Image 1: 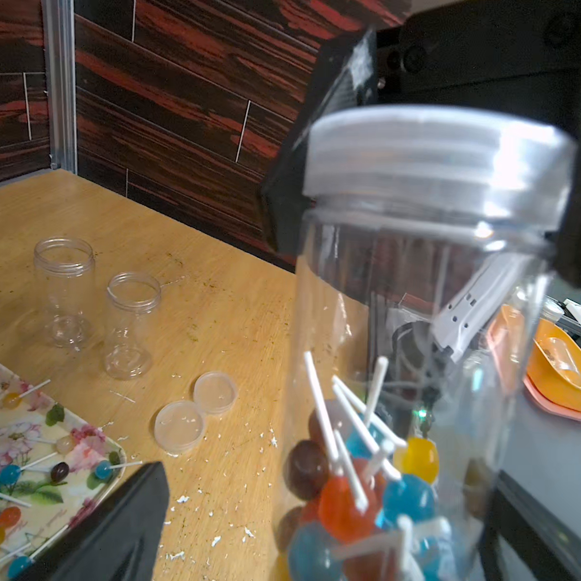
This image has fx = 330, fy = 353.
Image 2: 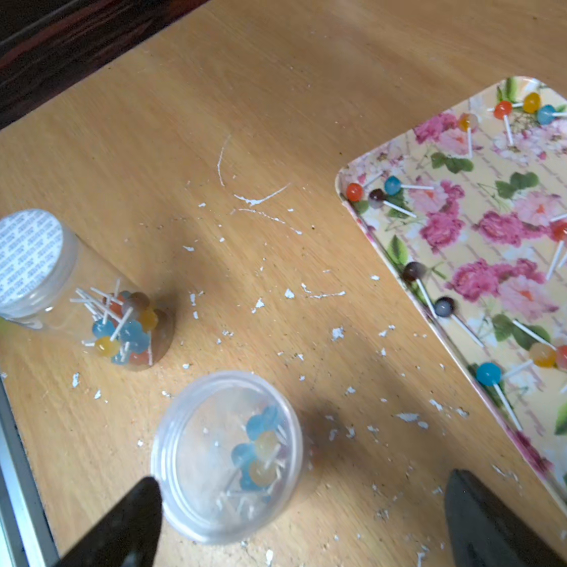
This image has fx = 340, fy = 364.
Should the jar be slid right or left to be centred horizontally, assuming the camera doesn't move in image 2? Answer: right
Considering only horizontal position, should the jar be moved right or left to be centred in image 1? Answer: right
